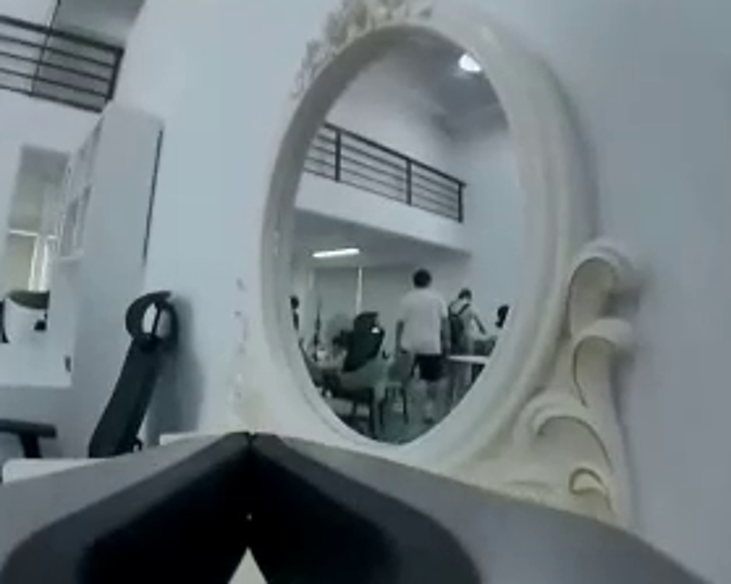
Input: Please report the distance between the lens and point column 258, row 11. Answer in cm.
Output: ~88.1 centimeters
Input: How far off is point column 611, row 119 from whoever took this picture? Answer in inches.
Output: ~13.7 inches
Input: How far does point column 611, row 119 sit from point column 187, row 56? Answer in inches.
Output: ~61.3 inches
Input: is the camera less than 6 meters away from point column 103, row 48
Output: Yes
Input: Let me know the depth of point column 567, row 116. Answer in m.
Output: ~0.362 meters
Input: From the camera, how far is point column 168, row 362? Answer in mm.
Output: ~1094 millimeters
